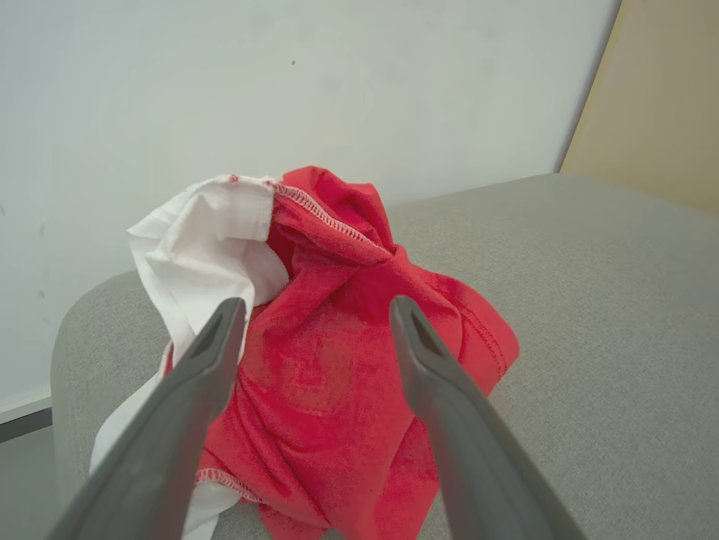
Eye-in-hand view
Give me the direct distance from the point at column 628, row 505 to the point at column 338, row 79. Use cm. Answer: 57.9 cm.
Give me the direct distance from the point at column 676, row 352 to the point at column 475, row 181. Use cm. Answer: 57.7 cm.
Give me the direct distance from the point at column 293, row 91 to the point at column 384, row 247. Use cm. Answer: 44.6 cm.
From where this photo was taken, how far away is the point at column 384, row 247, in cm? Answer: 17.5 cm.
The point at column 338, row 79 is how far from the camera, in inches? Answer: 22.0 in.
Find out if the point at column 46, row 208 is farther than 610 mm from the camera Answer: No.
